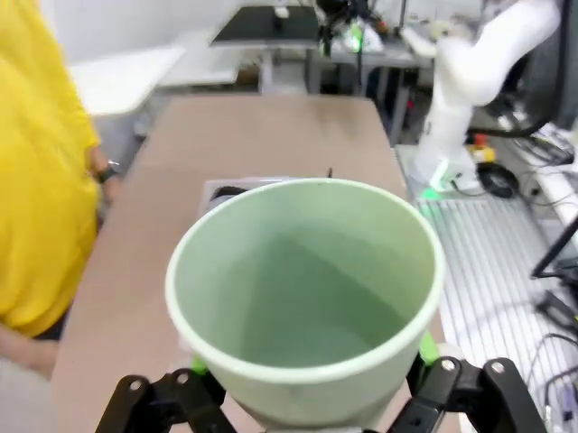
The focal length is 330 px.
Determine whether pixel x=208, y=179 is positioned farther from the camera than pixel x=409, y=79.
no
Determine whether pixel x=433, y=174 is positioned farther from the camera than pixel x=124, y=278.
yes
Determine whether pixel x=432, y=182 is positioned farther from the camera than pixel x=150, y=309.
yes
